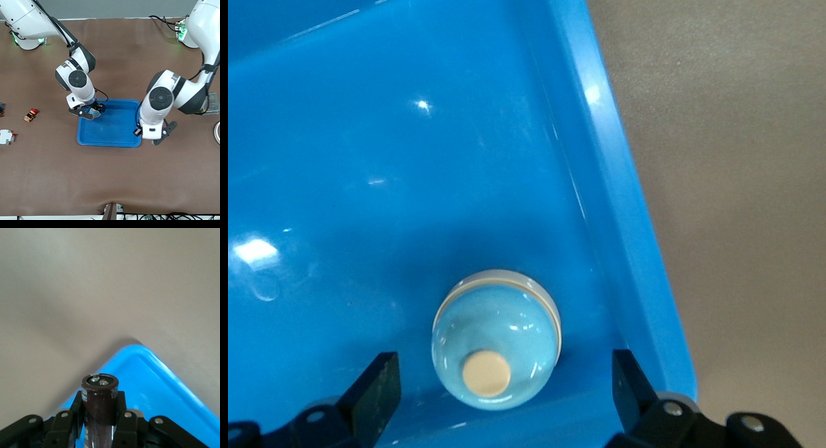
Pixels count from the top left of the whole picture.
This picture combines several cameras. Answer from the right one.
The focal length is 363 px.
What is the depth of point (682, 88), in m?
0.17
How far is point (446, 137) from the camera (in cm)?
17.5
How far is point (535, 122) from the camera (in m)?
0.17
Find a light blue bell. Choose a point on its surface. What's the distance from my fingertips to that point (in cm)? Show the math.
Where the fingertips would meet: pixel (505, 356), depth ≈ 16.4 cm
Light blue bell: pixel (496, 340), depth ≈ 15.3 cm
Forward = object depth − fingertip depth = 15.3 − 16.4 = -1.1 cm
Right of the fingertips ≈ -0.3 cm
Down from the fingertips ≈ -1.1 cm
Distance = √(forward² + right² + down²) = √((-1.1)² + (-0.3)² + (-1.1)²) = 1.6 cm
